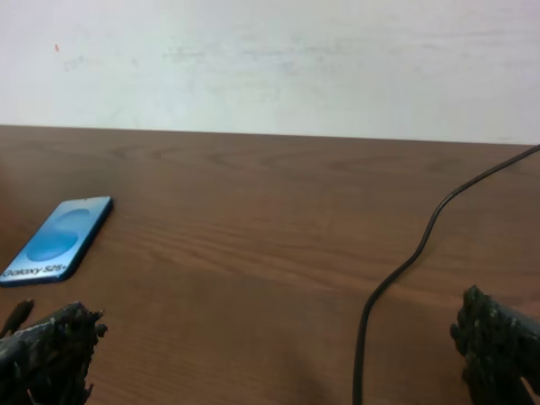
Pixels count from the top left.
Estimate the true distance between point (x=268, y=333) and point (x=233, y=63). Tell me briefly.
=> Estimated: 46.2 cm.
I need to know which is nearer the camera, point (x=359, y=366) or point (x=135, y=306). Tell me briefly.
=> Point (x=359, y=366), by the look of it.
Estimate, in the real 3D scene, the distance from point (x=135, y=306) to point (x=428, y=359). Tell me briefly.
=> Straight line: 24.6 cm.
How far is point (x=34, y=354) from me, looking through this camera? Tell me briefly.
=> Roughly 7.2 cm from the viewpoint.
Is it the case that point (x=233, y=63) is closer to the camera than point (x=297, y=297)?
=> No.
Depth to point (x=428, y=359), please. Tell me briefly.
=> 26.2 cm or so.
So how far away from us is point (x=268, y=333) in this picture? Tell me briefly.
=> Close to 29.4 cm.
